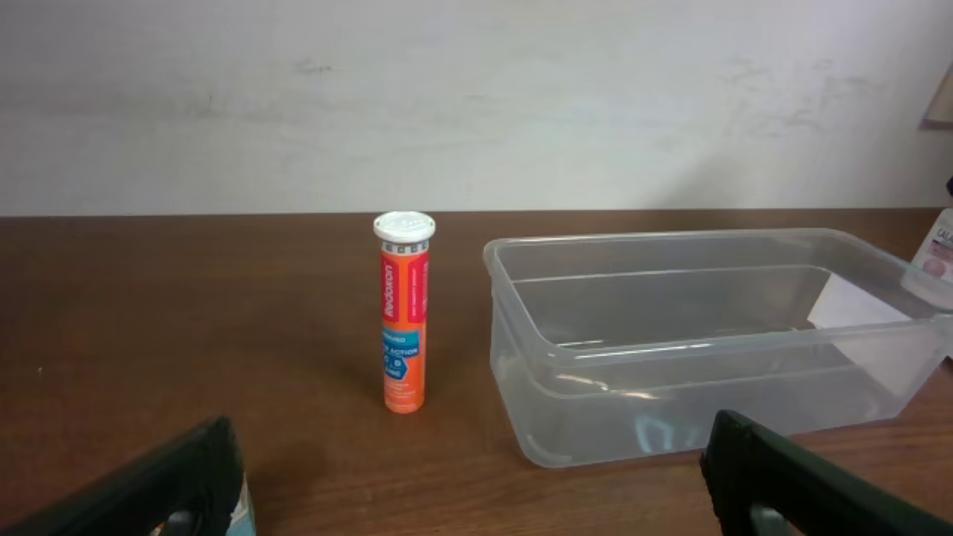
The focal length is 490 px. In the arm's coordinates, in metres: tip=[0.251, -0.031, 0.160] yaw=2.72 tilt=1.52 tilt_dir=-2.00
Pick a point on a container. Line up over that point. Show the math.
Container: pixel (663, 328)
Where the gripper would land: below the picture
Gap right in the picture ≈ 0.173 m
Gap up in the picture ≈ 0.272 m
Picture right, in the arm's axes = (cos(yaw), sin(yaw)) = (cos(2.72), sin(2.72)) = (-0.912, 0.409)
Picture up, in the arm's axes = (-sin(yaw), cos(yaw)) = (-0.409, -0.912)
Move = gap right * picture right + gap up * picture up = 0.173 * (-0.912, 0.409) + 0.272 * (-0.409, -0.912) = (-0.269, -0.177) m
Goal = tip + move = (0.251, -0.031) + (-0.269, -0.177) = (-0.018, -0.208) m
Length of the move = sqrt((-0.269)^2 + (-0.177)^2) = 0.322 m
Lined up before the move (within 0.02 m)? 0.322 >= 0.02, so no
